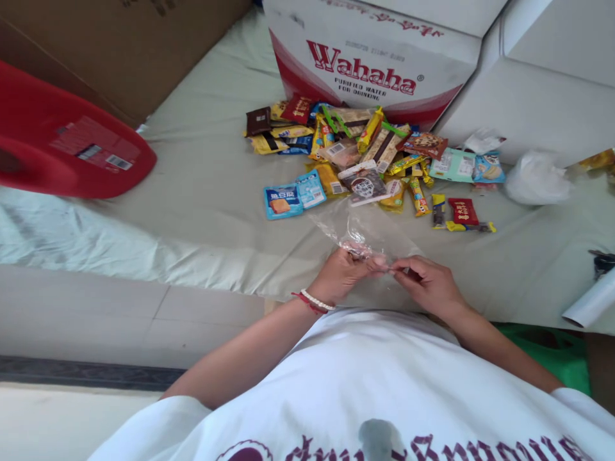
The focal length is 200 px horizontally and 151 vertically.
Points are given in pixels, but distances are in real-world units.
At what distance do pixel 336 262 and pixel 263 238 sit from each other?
160mm

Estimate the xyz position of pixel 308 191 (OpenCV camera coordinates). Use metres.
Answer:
(0.004, -0.099, 0.404)

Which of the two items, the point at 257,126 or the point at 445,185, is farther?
the point at 257,126

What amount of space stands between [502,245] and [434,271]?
0.807 feet

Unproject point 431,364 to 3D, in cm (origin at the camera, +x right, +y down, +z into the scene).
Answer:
(13.1, 19.1, 19.0)

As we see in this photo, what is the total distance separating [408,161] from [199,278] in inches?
18.78

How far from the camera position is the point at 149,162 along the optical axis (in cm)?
45.9

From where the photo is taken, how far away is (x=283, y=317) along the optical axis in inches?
11.10

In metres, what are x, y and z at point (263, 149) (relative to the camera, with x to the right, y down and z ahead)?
(-0.080, -0.209, 0.436)

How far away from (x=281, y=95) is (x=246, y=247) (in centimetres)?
46.3

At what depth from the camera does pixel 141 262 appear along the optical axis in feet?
1.390

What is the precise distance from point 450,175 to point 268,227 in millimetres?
398

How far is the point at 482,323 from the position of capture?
224 mm

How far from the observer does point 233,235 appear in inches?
16.25

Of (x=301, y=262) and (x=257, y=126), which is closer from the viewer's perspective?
(x=301, y=262)

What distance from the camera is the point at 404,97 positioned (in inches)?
13.79

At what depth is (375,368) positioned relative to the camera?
0.190 metres

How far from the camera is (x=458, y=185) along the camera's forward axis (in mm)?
395

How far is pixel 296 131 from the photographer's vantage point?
1.389 ft

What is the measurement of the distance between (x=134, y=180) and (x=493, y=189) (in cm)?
72.7
